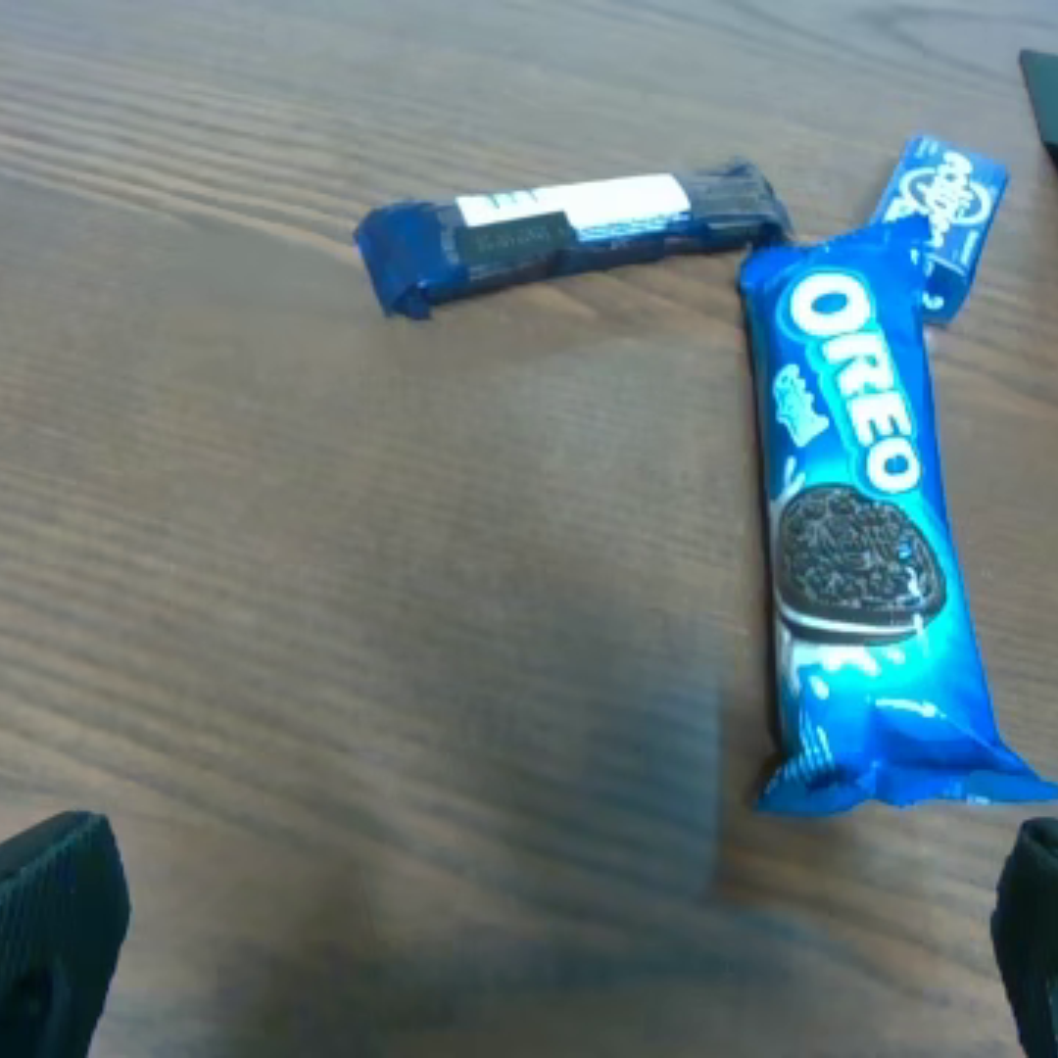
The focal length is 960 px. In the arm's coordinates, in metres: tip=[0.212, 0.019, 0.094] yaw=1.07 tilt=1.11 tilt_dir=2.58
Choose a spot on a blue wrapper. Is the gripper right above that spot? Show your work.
Blue wrapper: pixel (883, 695)
Where the gripper would land: (484, 1045)
Gap right in the picture ≈ 0.075 m
Gap up in the picture ≈ 0.058 m
Picture right, in the arm's axes = (cos(yaw), sin(yaw)) = (cos(1.07), sin(1.07)) = (0.480, 0.877)
Picture up, in the arm's axes = (-sin(yaw), cos(yaw)) = (-0.877, 0.480)
Move = gap right × picture right + gap up × picture up = 0.075 × (0.480, 0.877) + 0.058 × (-0.877, 0.480) = (-0.015, 0.094) m
New position = tip + move = (0.212, 0.019) + (-0.015, 0.094) = (0.197, 0.113) m
Length of the move = √((-0.015)² + 0.094²) = 0.095 m
Lined up (within 0.02 m)? 0.095 ≥ 0.02, so no
